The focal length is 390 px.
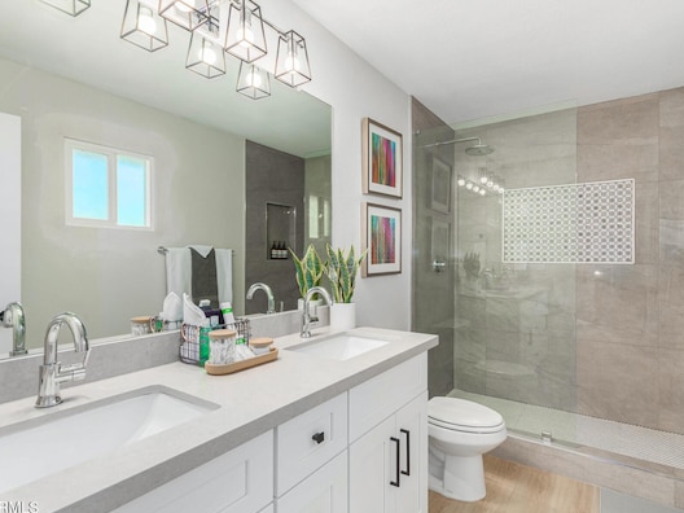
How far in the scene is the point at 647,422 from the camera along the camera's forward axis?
262 cm

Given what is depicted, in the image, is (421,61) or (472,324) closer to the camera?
(421,61)

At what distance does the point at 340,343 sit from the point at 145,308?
89 cm

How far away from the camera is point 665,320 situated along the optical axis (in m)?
2.58

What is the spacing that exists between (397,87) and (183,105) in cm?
164

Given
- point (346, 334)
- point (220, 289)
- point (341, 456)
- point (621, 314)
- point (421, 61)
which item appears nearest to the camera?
point (341, 456)

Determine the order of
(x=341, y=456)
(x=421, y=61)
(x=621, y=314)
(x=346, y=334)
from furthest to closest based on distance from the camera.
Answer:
(x=621, y=314) > (x=421, y=61) > (x=346, y=334) > (x=341, y=456)

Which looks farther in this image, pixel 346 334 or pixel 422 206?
pixel 422 206

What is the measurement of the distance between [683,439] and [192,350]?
3.09m

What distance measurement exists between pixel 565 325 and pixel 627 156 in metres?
1.33

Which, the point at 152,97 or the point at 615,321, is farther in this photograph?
the point at 615,321

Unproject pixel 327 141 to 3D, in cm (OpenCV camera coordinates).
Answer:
(-7, -60, 203)

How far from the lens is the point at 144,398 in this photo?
111cm

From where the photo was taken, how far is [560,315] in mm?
2592

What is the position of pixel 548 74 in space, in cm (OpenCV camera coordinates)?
(131, -115, 240)

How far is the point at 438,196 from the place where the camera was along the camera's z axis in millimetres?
2937

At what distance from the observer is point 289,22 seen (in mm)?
1814

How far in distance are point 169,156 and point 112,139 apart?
0.18 meters

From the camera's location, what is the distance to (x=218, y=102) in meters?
1.55

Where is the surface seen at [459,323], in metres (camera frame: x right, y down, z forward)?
(0.95, 0.54, 3.07)

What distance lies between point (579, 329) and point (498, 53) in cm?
209

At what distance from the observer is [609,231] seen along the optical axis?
2.76 m

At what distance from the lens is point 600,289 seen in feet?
9.18
